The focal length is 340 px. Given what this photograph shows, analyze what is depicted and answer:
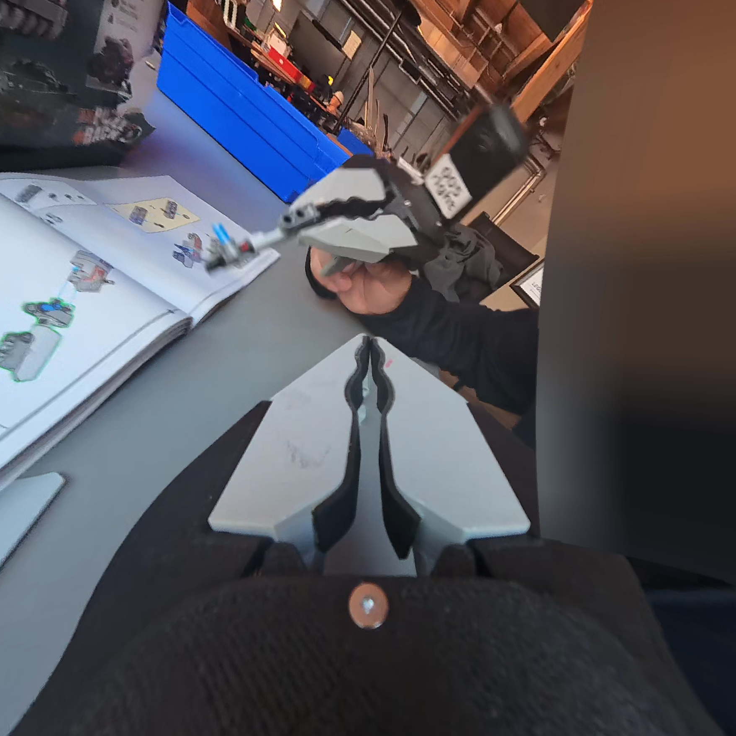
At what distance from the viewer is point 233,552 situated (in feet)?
0.198

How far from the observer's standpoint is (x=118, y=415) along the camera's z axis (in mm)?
149

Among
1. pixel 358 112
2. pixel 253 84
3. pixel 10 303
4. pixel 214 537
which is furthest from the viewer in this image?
pixel 358 112

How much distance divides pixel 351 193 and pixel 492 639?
0.226 meters

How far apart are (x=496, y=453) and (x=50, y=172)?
1.084 feet

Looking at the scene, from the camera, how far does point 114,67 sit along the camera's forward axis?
230mm

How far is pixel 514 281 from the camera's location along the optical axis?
1122mm

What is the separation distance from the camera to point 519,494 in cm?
7.0

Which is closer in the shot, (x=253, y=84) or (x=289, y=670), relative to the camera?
(x=289, y=670)

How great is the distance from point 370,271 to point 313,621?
10.04 inches

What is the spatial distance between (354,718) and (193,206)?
0.387 meters

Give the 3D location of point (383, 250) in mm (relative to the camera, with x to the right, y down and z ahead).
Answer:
(10, -76, 218)

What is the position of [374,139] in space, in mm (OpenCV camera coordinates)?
(58, -1797, 2660)

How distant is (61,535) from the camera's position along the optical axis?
0.111m

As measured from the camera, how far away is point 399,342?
38.6cm

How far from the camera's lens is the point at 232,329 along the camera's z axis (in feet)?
0.781

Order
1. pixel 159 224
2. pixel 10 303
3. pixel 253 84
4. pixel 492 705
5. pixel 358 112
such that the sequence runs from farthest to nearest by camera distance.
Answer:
pixel 358 112 > pixel 253 84 > pixel 159 224 > pixel 10 303 > pixel 492 705

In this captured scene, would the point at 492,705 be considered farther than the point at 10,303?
No

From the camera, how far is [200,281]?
0.241 meters

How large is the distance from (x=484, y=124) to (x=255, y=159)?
40.6cm

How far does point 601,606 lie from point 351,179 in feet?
0.781

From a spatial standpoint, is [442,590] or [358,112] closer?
[442,590]

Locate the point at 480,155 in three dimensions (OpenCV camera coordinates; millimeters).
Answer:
(82, -154, 243)
